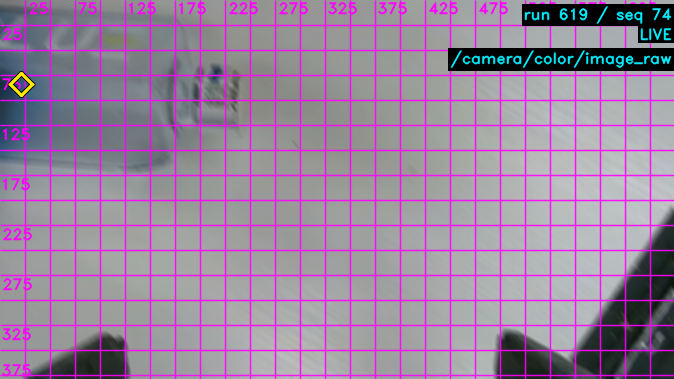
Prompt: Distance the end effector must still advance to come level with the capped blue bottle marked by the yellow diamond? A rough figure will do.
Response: The forward offset of the capped blue bottle marked by the yellow diamond from the gripper's fingertips along the gripper's axis is 17 cm.

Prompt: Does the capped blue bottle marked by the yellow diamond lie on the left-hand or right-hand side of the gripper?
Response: The side of the gripper that the capped blue bottle marked by the yellow diamond is on is the left.

